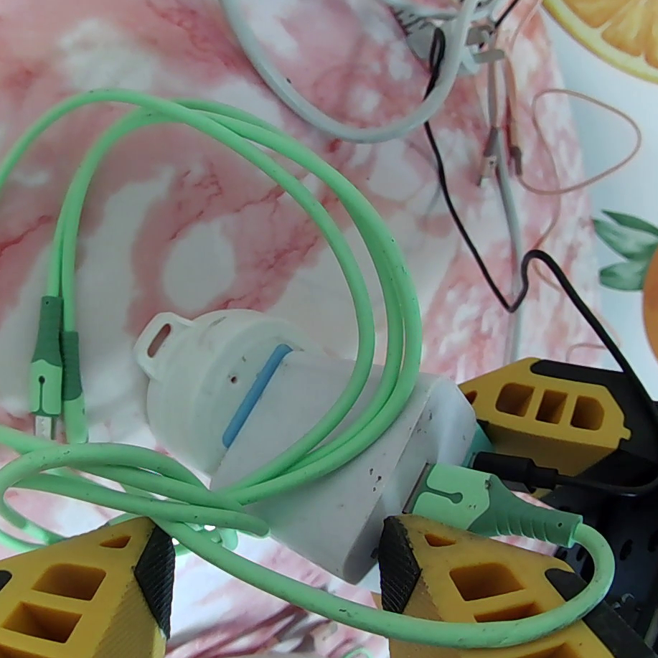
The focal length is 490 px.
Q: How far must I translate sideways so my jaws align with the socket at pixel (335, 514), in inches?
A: 0.7 right
